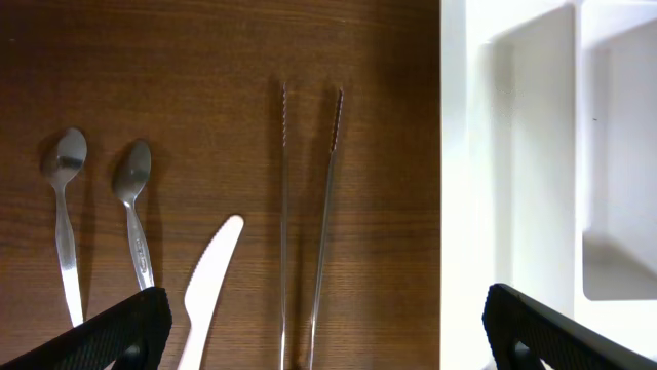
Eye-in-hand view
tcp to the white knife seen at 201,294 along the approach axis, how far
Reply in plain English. Measured along the approach axis, the fingertips are short of the white knife seen at 201,294 by 10.8 centimeters.
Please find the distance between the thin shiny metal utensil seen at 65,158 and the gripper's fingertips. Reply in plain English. The Euclidean distance from the gripper fingertips to the thin shiny metal utensil seen at 65,158 is 23.2 centimeters.
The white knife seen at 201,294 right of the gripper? no
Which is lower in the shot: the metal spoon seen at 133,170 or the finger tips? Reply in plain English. In the shot, the finger tips appear lower than the metal spoon seen at 133,170.
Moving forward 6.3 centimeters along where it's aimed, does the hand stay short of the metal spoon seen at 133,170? yes
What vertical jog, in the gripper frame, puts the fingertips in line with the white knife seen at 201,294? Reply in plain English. For the arm to point straight at the white knife seen at 201,294, its up/down shift in the gripper's own frame is 10.2 centimeters down.
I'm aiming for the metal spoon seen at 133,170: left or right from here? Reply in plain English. To grasp the metal spoon seen at 133,170, the jaws have to slide left.
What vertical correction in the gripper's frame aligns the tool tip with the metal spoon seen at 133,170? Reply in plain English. The TCP, moving up or down in gripper coordinates to center on the metal spoon seen at 133,170, needs to go 2.1 centimeters down.
